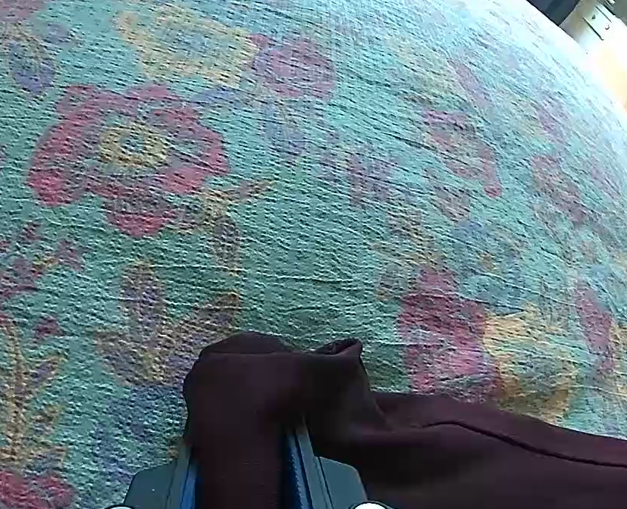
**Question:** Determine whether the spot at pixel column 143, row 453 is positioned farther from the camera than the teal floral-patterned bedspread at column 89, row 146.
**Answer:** No

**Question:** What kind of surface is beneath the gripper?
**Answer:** It is a textured teal cloth with a floral pattern, which looks like a bedspread.

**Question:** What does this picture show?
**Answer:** A gripper holds a bunched-up piece of dark maroon fabric over a teal cloth printed with colourful flowers.

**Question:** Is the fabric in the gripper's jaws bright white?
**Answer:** No, it's dark maroon.

